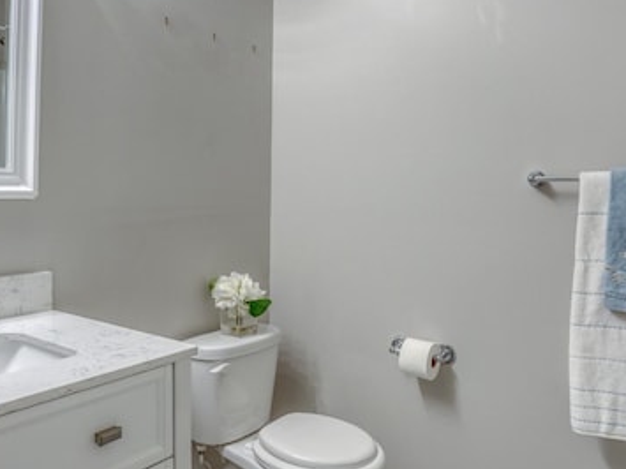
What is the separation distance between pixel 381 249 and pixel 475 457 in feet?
2.41

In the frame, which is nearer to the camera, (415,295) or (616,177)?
(616,177)

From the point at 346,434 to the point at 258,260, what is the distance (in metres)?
0.77

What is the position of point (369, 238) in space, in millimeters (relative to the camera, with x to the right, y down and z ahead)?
(198, 12, 2122)

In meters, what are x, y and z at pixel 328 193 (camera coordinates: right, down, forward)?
(0.05, -0.16, 2.20)

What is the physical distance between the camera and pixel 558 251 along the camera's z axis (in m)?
1.80

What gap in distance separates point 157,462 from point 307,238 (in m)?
1.21

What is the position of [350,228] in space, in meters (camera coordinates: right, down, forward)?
(0.13, -0.03, 2.16)

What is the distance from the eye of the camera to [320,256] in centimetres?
224

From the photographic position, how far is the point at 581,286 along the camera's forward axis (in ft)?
5.58

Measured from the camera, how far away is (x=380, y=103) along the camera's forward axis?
206cm

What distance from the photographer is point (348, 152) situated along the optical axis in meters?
2.14

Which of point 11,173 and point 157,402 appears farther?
point 11,173

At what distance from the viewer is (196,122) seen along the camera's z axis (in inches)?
76.8

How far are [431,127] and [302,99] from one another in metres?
0.54

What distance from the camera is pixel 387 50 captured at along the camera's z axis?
2029mm

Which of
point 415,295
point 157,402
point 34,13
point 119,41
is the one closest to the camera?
point 157,402

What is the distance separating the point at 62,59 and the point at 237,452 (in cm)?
130

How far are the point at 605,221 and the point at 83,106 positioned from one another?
4.89 feet

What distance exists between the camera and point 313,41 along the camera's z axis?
2187 millimetres

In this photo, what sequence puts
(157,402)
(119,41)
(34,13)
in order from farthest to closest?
(119,41) → (34,13) → (157,402)

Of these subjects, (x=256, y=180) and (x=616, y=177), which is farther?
(x=256, y=180)

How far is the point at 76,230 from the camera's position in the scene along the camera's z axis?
1.58 metres
